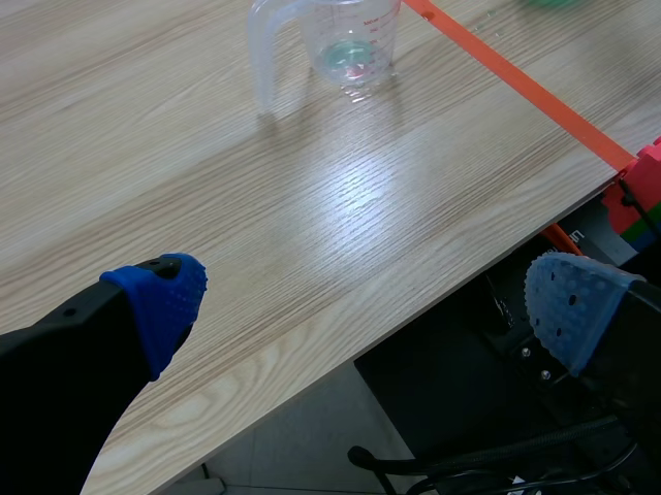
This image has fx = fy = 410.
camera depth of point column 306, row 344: 26 cm
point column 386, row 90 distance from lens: 35 cm
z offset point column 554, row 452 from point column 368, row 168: 9 cm
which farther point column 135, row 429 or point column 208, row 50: Point column 208, row 50
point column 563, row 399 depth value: 43 cm
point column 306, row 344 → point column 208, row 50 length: 31 cm
